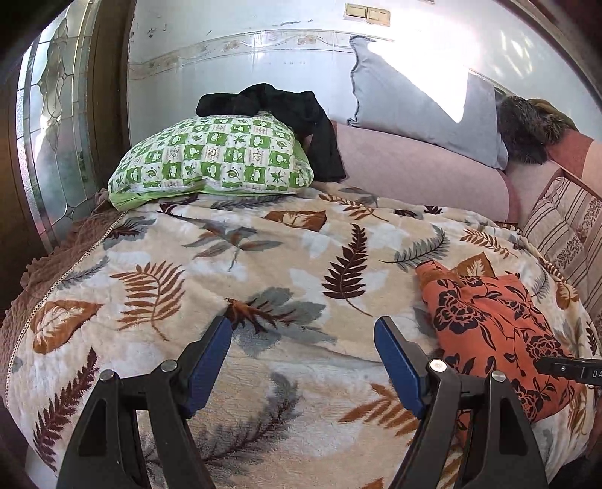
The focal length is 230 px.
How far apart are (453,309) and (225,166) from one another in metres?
0.48

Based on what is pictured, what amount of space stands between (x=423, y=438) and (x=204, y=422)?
0.19 metres

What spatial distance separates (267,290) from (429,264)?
0.26 m

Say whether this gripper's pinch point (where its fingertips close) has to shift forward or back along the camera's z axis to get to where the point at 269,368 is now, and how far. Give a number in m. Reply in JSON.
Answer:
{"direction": "forward", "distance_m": 0.087}

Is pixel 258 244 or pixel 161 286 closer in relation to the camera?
pixel 161 286

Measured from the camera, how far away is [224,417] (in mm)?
165

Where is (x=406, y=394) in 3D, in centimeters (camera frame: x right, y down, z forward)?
(4.1, 5.2, 7.1)

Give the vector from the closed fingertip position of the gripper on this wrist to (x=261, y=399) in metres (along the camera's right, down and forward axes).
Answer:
(-0.036, 0.099, 0.057)

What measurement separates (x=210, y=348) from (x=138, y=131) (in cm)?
121.7

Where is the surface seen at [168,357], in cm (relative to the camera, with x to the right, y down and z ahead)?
(-13.7, 10.4, 19.8)

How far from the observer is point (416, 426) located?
0.16 meters

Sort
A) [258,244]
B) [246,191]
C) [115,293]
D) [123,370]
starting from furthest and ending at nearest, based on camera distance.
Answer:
[246,191]
[258,244]
[115,293]
[123,370]

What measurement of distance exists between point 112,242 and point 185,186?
207 millimetres

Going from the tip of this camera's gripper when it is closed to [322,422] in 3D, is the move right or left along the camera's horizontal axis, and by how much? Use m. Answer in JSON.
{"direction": "right", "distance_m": 0.021}

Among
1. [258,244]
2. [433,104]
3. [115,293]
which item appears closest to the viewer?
[115,293]

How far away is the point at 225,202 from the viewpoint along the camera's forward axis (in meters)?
0.50

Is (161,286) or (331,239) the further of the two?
(331,239)

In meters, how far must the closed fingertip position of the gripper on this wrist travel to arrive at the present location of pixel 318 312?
0.17

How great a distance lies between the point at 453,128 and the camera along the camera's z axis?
563mm

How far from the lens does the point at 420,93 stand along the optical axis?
1.756 feet

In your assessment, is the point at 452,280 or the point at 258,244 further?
the point at 258,244

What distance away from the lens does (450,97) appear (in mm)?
518

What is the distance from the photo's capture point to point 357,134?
592mm

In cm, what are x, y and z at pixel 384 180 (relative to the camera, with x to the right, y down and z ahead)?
(22.9, -21.2, 57.4)

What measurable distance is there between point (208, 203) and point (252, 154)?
5.96 inches

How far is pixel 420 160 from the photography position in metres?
0.56

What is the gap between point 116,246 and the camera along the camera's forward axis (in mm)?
359
